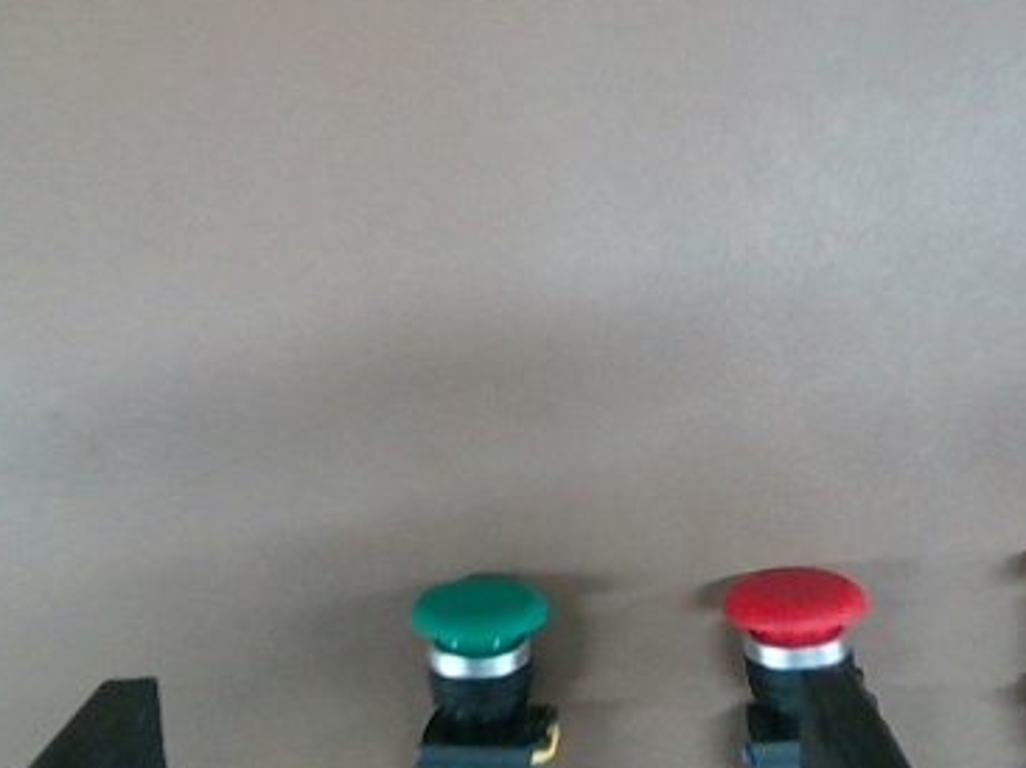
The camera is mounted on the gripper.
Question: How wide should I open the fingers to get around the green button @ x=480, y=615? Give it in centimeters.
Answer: 3.7 centimeters

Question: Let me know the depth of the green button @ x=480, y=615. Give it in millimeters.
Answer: 300 millimeters

